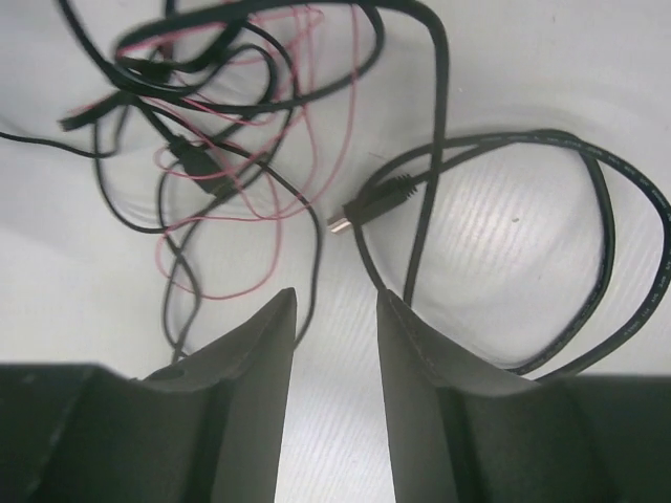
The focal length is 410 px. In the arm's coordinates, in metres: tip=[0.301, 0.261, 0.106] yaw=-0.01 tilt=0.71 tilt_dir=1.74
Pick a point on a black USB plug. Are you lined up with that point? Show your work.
Black USB plug: pixel (392, 193)
Spot straight below the gripper: (358, 259)
Gap right in the image ≈ 0.019 m
Gap up in the image ≈ 0.037 m
Image right, in the arm's axes = (cos(yaw), sin(yaw)) = (cos(-0.01), sin(-0.01)) = (1.000, -0.010)
Image up, in the arm's axes = (-sin(yaw), cos(yaw)) = (0.010, 1.000)
Move = gap right · image right + gap up · image up = 0.019 · (1.000, -0.010) + 0.037 · (0.010, 1.000) = (0.019, 0.037) m
New position = tip + move = (0.301, 0.261) + (0.019, 0.037) = (0.320, 0.298) m
Length of the move = √(0.019² + 0.037²) = 0.042 m
Lined up (within 0.02 m)? 0.042 ≥ 0.02, so no
